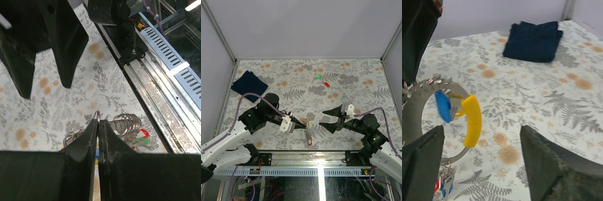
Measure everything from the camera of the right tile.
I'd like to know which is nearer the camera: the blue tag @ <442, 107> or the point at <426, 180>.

point at <426, 180>

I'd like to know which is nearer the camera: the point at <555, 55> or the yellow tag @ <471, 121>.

yellow tag @ <471, 121>

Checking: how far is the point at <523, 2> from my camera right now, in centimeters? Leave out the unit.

82.2

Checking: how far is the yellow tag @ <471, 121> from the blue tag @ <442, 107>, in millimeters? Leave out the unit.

34

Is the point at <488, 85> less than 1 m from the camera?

Yes.

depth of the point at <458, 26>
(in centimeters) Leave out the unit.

77.4

